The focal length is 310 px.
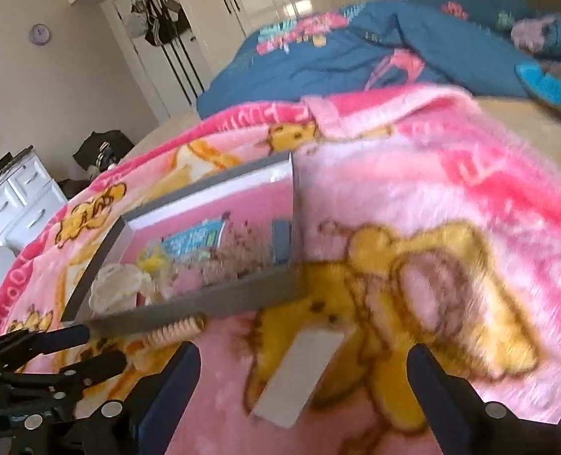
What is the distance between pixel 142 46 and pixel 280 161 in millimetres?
3431

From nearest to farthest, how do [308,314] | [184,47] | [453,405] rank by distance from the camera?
[453,405] < [308,314] < [184,47]

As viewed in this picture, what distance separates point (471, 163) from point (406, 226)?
10.9 centimetres

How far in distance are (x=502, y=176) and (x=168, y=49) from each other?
3.525m

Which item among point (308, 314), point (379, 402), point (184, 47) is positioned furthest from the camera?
point (184, 47)

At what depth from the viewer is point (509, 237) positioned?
205mm

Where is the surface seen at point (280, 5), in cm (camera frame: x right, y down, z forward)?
(-4.7, -189.3, 208.1)

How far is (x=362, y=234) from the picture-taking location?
0.891 ft

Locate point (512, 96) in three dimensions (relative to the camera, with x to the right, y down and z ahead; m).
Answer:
(0.416, -0.262, 0.406)

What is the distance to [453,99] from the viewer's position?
423mm

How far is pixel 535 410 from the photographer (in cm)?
10.2

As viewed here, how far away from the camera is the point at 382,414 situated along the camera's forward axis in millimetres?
144

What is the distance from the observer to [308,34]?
53.2 centimetres

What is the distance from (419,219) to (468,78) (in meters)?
0.402

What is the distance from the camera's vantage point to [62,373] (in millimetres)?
140

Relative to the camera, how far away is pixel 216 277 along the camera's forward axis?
24.2 cm

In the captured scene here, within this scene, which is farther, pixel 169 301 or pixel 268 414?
pixel 169 301

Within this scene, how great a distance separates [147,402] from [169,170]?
2.099 feet

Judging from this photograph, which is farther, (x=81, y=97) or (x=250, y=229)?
(x=81, y=97)

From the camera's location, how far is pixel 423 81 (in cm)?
51.2

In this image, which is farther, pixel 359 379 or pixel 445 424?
pixel 359 379

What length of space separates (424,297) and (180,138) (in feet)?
2.268

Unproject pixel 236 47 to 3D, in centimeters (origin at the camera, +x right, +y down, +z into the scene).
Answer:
(-40.8, -158.5, 232.5)
